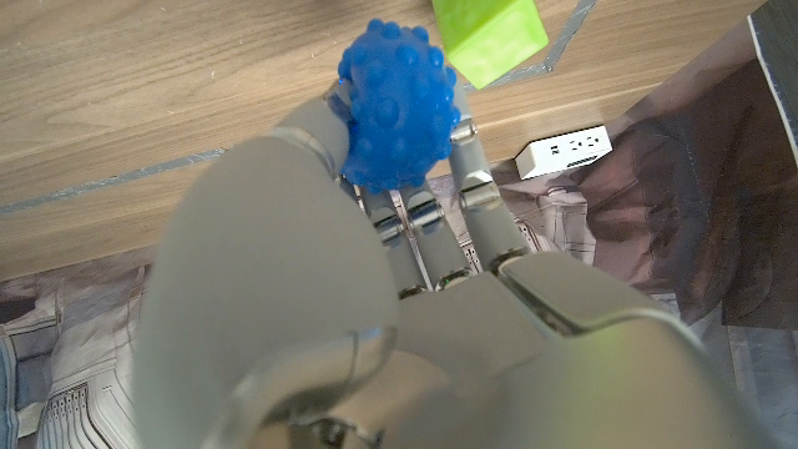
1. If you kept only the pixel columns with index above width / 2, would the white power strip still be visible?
Yes
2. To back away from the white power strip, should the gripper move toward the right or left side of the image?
Left
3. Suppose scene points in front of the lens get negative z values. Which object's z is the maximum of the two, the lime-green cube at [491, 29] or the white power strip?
The lime-green cube
